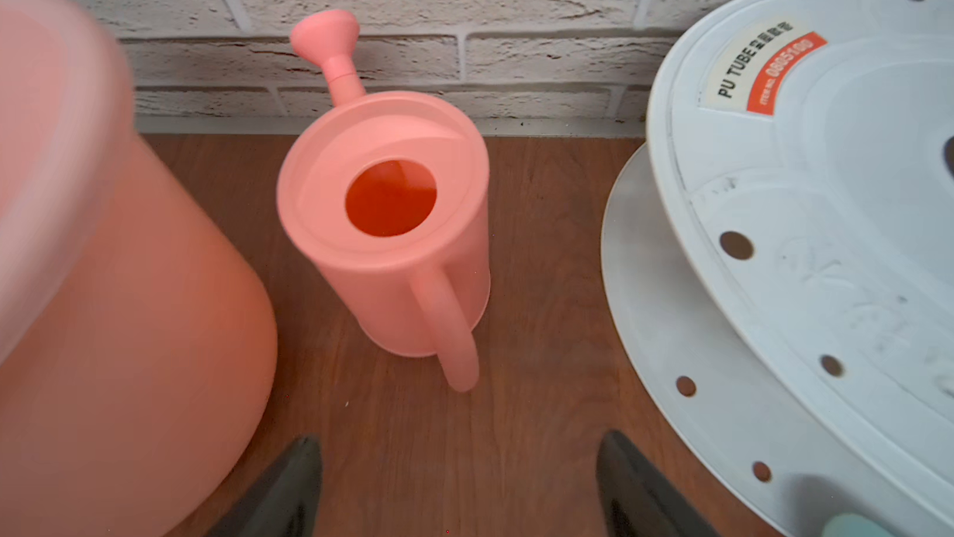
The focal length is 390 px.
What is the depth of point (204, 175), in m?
0.339
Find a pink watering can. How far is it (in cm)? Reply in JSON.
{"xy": [386, 169], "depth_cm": 18.7}
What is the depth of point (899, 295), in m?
0.152
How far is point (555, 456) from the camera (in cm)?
21.9
